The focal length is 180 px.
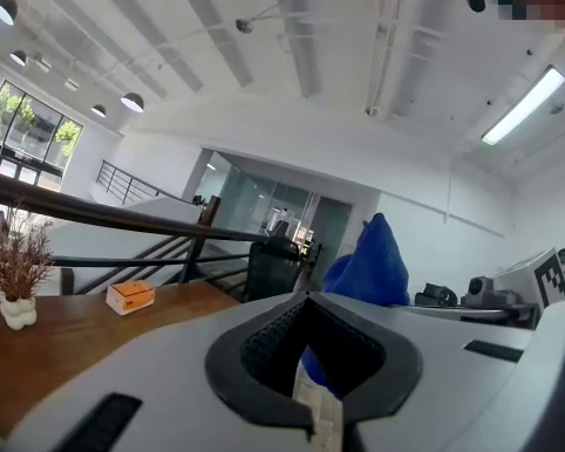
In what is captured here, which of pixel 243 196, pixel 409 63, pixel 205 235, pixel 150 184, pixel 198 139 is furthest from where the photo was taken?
pixel 243 196

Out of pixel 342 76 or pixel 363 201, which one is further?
pixel 363 201

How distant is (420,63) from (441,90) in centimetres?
49.5

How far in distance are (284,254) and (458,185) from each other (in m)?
2.778

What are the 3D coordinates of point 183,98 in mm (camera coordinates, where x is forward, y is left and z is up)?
(3782, 2757, 3296)

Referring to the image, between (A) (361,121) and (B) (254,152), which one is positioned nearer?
(A) (361,121)

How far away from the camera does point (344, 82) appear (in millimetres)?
2129

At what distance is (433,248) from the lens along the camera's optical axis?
1.948m

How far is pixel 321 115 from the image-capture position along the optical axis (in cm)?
261.7

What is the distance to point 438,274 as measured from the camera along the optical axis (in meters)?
1.898

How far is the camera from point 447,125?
1756mm

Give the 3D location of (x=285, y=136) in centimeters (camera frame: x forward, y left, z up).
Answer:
(277.3, -2.6, 151.9)

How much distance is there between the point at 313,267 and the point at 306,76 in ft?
13.356

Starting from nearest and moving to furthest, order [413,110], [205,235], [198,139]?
[205,235]
[413,110]
[198,139]

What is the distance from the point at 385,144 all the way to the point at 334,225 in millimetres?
2379

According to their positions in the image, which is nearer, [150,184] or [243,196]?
[150,184]

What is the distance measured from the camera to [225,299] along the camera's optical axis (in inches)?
36.24

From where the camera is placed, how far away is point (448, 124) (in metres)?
1.725

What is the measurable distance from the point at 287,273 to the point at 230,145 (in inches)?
104.79

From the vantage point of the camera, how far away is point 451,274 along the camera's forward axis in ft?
6.019

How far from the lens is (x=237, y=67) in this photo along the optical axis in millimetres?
2621

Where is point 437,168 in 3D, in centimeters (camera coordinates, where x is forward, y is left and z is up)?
(199.1, -234.2, 84.2)

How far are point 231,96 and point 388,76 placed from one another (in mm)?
3173
